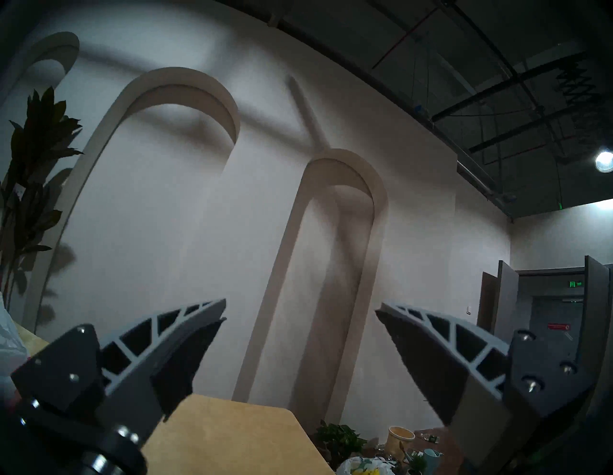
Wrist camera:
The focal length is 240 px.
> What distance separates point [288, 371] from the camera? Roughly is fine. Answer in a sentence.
The distance between the camera and point [288, 371] comes out to 5ft.
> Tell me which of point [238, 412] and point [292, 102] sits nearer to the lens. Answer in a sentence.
In the comparison between point [238, 412] and point [292, 102], the closer to the camera is point [238, 412].
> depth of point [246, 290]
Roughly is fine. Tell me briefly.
The distance from the camera to point [246, 290] is 5ft.
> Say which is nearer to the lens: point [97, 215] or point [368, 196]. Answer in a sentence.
Looking at point [97, 215] and point [368, 196], what sits nearer the lens is point [97, 215].
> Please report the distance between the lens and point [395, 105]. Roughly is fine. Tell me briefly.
The depth at point [395, 105] is 7ft.
